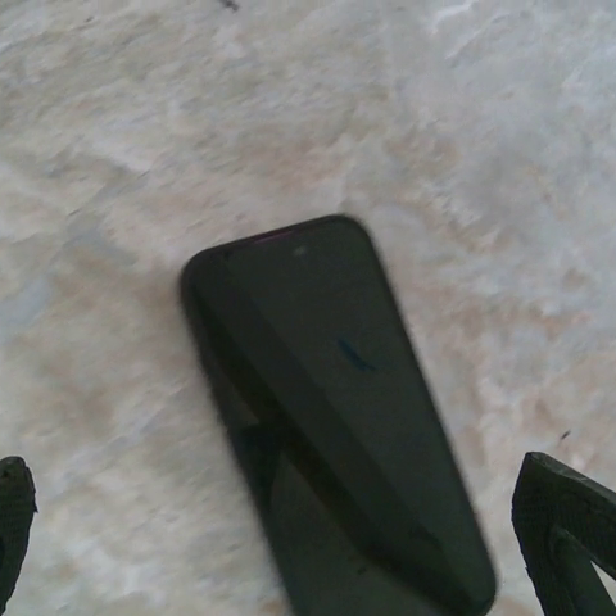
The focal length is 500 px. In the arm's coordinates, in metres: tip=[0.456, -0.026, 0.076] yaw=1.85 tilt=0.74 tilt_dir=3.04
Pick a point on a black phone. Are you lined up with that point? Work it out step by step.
Black phone: at (329, 416)
Spot straight below the gripper: (200, 453)
Gap right in the picture ≈ 0.041 m
Gap up in the picture ≈ 0.012 m
Picture right, in the arm's axes = (cos(yaw), sin(yaw)) = (cos(1.85), sin(1.85)) = (-0.276, 0.961)
Picture up, in the arm's axes = (-sin(yaw), cos(yaw)) = (-0.961, -0.276)
Move = gap right × picture right + gap up × picture up = 0.041 × (-0.276, 0.961) + 0.012 × (-0.961, -0.276) = (-0.023, 0.036) m
New position = tip + move = (0.456, -0.026) + (-0.023, 0.036) = (0.433, 0.010) m
Length of the move = √((-0.023)² + 0.036²) = 0.043 m
Lined up (within 0.02 m)? 0.043 ≥ 0.02, so no
